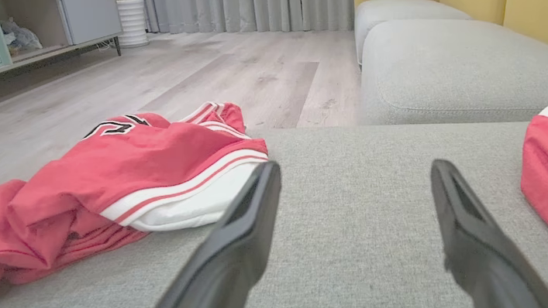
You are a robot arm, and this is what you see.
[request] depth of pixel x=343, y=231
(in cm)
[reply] 27.4 cm.
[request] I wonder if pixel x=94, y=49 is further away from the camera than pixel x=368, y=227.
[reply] yes
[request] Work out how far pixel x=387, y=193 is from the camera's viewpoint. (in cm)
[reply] Around 30.6 cm.
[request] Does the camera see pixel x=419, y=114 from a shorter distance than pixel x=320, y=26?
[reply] yes
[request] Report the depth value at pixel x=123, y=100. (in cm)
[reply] The camera is 199.2 cm from pixel x=123, y=100.
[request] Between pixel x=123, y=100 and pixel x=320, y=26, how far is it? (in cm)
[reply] Straight line: 229.1 cm.
